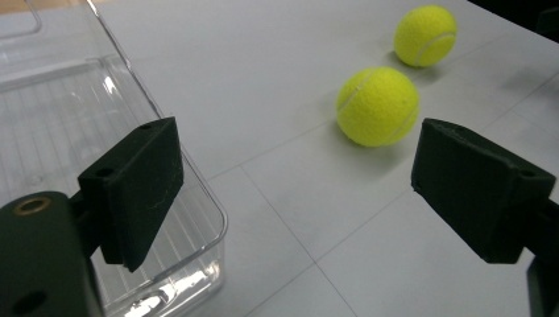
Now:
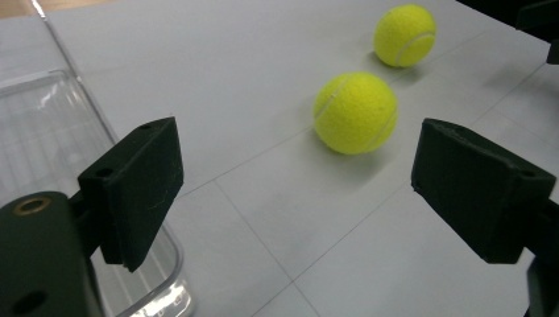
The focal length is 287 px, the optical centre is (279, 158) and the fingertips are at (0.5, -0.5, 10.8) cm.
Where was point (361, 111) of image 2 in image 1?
[385, 104]
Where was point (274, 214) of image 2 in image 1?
[298, 200]
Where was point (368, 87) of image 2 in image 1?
[392, 81]
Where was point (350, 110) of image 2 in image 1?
[374, 102]
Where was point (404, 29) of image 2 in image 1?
[425, 29]
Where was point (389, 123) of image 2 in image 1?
[411, 116]
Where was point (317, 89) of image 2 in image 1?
[339, 84]
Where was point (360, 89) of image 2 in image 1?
[384, 82]
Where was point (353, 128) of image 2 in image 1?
[377, 120]
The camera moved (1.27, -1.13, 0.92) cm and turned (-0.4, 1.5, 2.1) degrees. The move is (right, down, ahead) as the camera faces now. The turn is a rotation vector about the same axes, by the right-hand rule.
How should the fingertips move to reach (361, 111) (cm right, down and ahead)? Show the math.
In image 1: (385, 104)
Lens distortion: small
Without the rotation = (385, 104) rotated by (0.4, -1.5, -2.1) degrees = (375, 99)
Parallax in x = 375 - 361 = 14 px
Pixels from centre = 375 - 279 = 96 px
Depth = (focal length * move right - pixels from centre * move ahead) / parallax = (287 * 1.27 - 96 * 0.92) / 14 = (364.49 - 88.32) / 14 = 276.17 / 14 = 19.7 cm
Right of the camera = (x - centre x) * depth / focal length = (361 - 279) * 19.7 / 287 = 5.6 cm
Down from the camera = (y - centre y) * depth / focal length = (111 - 158) * 19.7 / 287 = -3.2 cm
Offset = (right, down, depth) - fingertips = (5.6, -3.2, 19.7) - (0.5, -0.5, 10.8) = (5.1, -2.7, 8.9) cm
Between the fingers? no
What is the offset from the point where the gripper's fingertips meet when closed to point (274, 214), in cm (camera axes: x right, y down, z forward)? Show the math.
In image 1: (298, 200)
Lens distortion: small
Without the rotation = (298, 200) rotated by (0.4, -1.5, -2.1) degrees = (292, 197)
Parallax in x = 292 - 274 = 18 px
Pixels from centre = 292 - 279 = 13 px
Depth = (focal length * move right - pixels from centre * move ahead) / parallax = (287 * 1.27 - 13 * 0.92) / 18 = (364.49 - 11.96) / 18 = 352.53 / 18 = 19.6 cm
Right of the camera = (x - centre x) * depth / focal length = (274 - 279) * 19.6 / 287 = -0.3 cm
Down from the camera = (y - centre y) * depth / focal length = (214 - 158) * 19.6 / 287 = 3.8 cm
Offset = (right, down, depth) - fingertips = (-0.3, 3.8, 19.6) - (0.5, -0.5, 10.8) = (-0.8, 4.3, 8.8) cm
Between the fingers? no
